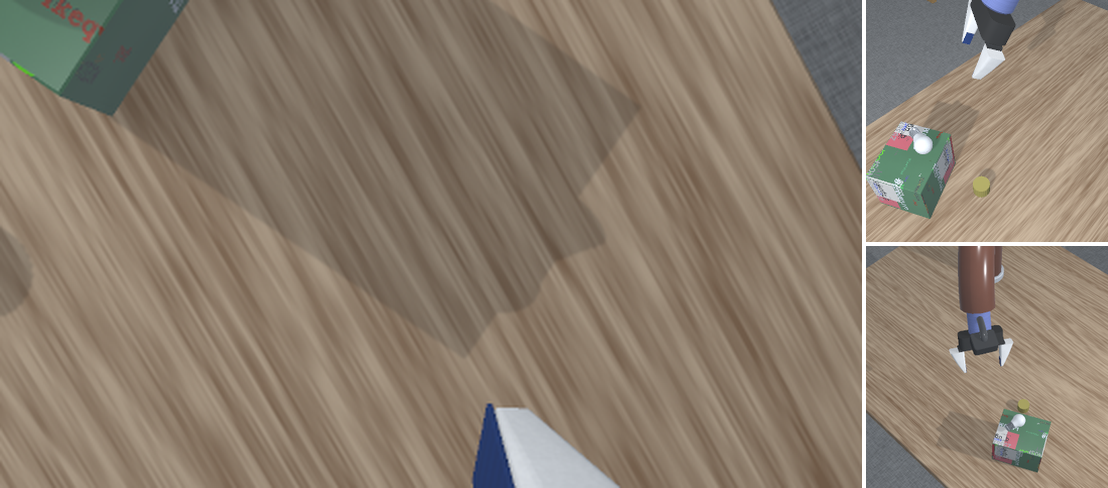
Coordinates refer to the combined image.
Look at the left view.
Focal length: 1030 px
(1) please estimate depth for the spot at [480, 387]
Solution: 360 millimeters
(2) i need the depth for the spot at [134, 108]
Solution: 332 millimeters
(3) Could you check if the spot at [799, 334] is closer to the camera than 250 millimeters? Return a boolean.
Solution: false
(4) Guess how far the spot at [772, 143] is from the lens.
Solution: 371 millimeters
